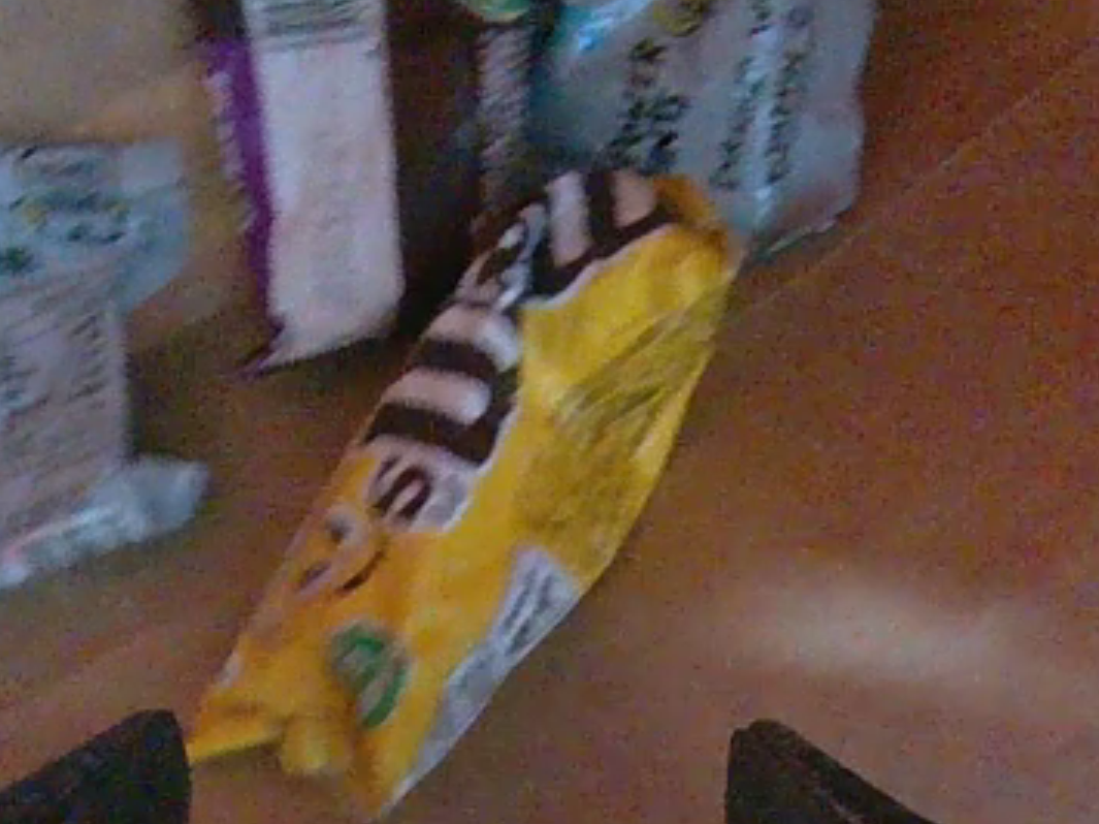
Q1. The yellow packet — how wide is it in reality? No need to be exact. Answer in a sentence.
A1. The yellow packet is approximately 0.04m in width.

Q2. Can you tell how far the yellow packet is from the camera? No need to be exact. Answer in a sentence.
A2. In this image, the depth of the yellow packet is roughly 0.17m.

